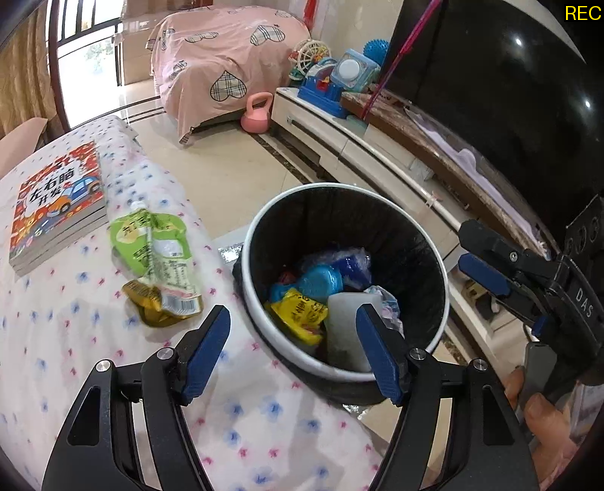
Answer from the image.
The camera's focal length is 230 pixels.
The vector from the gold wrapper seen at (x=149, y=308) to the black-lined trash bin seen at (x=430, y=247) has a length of 0.266 m.
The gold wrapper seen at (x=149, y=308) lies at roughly 0.136 m from the camera.
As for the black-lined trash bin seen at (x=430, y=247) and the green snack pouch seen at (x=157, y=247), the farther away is the black-lined trash bin.
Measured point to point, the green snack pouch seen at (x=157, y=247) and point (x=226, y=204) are 0.752 m apart.
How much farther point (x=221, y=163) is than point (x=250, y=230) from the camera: 0.846 m.
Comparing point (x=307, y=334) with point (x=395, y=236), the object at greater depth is point (x=395, y=236).
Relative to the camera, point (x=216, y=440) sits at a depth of 0.116 m.
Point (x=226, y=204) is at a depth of 0.891 m.
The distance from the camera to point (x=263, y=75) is 1.020 m.
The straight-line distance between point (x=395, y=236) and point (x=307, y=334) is 0.149 m.
